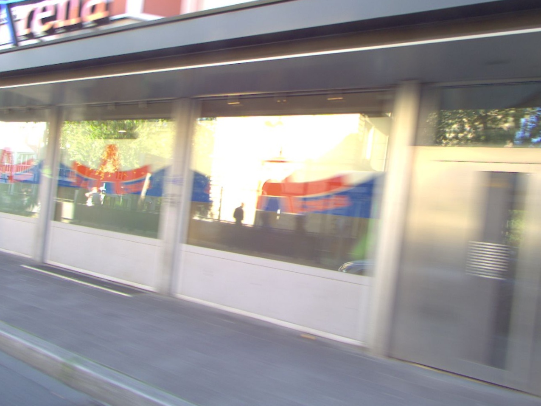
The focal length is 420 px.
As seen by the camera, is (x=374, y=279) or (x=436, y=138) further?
(x=436, y=138)

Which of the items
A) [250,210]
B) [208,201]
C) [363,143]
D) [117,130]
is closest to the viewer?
[363,143]

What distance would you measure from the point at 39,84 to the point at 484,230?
21.9 ft

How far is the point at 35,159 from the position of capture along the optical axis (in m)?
8.46

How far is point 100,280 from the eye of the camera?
7085mm

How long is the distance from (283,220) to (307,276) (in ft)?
2.60

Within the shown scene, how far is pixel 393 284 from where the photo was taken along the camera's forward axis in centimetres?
464

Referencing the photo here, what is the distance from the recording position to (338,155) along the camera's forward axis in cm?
521

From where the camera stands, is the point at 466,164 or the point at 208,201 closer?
the point at 466,164

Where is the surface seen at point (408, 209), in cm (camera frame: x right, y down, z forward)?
(153, 7, 469)

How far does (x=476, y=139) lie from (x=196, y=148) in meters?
3.81

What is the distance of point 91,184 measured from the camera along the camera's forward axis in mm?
7462

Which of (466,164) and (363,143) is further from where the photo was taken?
(363,143)

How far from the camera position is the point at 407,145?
15.4ft

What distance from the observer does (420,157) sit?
15.3ft

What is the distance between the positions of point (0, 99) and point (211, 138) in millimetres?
4842

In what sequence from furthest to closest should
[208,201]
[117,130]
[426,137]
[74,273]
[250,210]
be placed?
[117,130], [74,273], [208,201], [250,210], [426,137]

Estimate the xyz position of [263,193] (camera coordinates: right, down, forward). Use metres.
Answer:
(-0.09, -0.12, 5.71)

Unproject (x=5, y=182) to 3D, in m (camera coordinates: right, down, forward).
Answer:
(-5.69, -0.42, 8.88)

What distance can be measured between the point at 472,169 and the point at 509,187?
384 millimetres

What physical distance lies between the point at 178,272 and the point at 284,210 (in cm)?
199

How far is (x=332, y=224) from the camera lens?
516 cm

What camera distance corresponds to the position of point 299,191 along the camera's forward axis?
214 inches
